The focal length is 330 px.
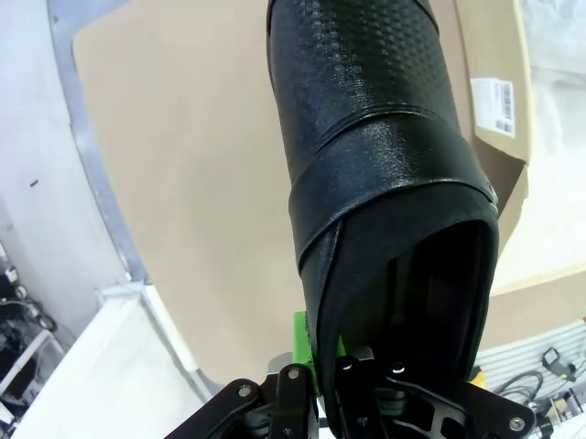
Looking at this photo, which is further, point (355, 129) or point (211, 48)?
point (211, 48)

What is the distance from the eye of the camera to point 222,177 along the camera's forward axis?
1.226 feet

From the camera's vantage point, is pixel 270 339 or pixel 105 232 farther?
pixel 105 232

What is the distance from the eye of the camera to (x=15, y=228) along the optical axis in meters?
1.360

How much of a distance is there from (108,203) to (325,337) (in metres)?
1.473

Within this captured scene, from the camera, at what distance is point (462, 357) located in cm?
12.0

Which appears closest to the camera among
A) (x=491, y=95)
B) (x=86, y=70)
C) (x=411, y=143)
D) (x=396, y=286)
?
(x=411, y=143)

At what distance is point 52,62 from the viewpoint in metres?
0.974

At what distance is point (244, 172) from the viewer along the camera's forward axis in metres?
0.369

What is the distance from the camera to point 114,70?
1.032 feet

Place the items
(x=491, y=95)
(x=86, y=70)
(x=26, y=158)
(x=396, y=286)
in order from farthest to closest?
1. (x=26, y=158)
2. (x=86, y=70)
3. (x=491, y=95)
4. (x=396, y=286)

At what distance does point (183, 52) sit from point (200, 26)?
35mm

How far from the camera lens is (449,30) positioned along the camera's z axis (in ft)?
0.896

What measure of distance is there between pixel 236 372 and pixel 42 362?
2.271 m

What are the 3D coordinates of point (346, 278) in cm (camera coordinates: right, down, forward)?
(1.3, 1.1, 8.9)

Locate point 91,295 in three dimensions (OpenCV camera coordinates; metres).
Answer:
(-1.117, 0.315, 1.508)

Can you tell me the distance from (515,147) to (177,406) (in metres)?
1.617

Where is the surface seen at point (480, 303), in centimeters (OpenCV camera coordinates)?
(6.9, 2.5, 11.3)

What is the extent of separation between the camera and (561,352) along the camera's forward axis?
2.123 feet

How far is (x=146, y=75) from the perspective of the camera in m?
0.318

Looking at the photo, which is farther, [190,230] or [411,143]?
[190,230]

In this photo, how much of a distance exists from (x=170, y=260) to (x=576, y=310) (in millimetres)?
682

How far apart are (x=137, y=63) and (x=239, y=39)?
12.3 cm
